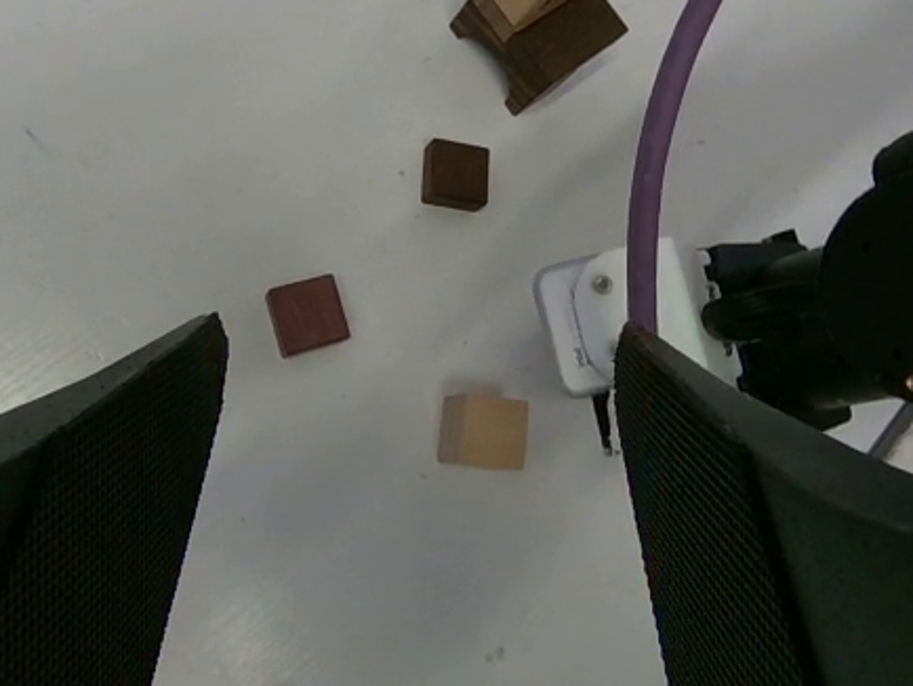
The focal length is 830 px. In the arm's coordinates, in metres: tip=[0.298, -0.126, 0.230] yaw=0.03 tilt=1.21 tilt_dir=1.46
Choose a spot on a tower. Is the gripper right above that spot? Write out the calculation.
Tower: at (539, 11)
Where the gripper would land: (261, 423)
Error right in the picture ≈ 0.108 m
Error up in the picture ≈ 0.189 m
Picture right, in the arm's axes = (cos(yaw), sin(yaw)) = (cos(0.03), sin(0.03)) = (1.000, 0.030)
Picture up, in the arm's axes = (-sin(yaw), cos(yaw)) = (-0.030, 1.000)
Move = error right * picture right + error up * picture up = 0.108 * (1.000, 0.030) + 0.189 * (-0.030, 1.000) = (0.102, 0.192) m
Goal = tip + move = (0.298, -0.126) + (0.102, 0.192) = (0.400, 0.066) m
Distance to move = sqrt(0.102^2 + 0.192^2) = 0.217 m
Lined up (within 0.02 m)? 0.217 >= 0.02, so no
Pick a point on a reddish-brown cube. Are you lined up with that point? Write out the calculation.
Reddish-brown cube: at (308, 314)
Where the gripper would land: (261, 423)
Error right in the picture ≈ 0.015 m
Error up in the picture ≈ 0.046 m
Picture right, in the arm's axes = (cos(yaw), sin(yaw)) = (cos(0.03), sin(0.03)) = (1.000, 0.030)
Picture up, in the arm's axes = (-sin(yaw), cos(yaw)) = (-0.030, 1.000)
Move = error right * picture right + error up * picture up = 0.015 * (1.000, 0.030) + 0.046 * (-0.030, 1.000) = (0.014, 0.046) m
Goal = tip + move = (0.298, -0.126) + (0.014, 0.046) = (0.312, -0.080) m
Distance to move = sqrt(0.014^2 + 0.046^2) = 0.048 m
Lined up (within 0.02 m)? 0.048 >= 0.02, so no
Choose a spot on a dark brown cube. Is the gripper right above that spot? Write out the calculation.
Dark brown cube: at (455, 173)
Where the gripper would land: (261, 423)
Error right in the picture ≈ 0.082 m
Error up in the picture ≈ 0.119 m
Picture right, in the arm's axes = (cos(yaw), sin(yaw)) = (cos(0.03), sin(0.03)) = (1.000, 0.030)
Picture up, in the arm's axes = (-sin(yaw), cos(yaw)) = (-0.030, 1.000)
Move = error right * picture right + error up * picture up = 0.082 * (1.000, 0.030) + 0.119 * (-0.030, 1.000) = (0.078, 0.121) m
Goal = tip + move = (0.298, -0.126) + (0.078, 0.121) = (0.376, -0.005) m
Distance to move = sqrt(0.078^2 + 0.121^2) = 0.144 m
Lined up (within 0.02 m)? 0.144 >= 0.02, so no
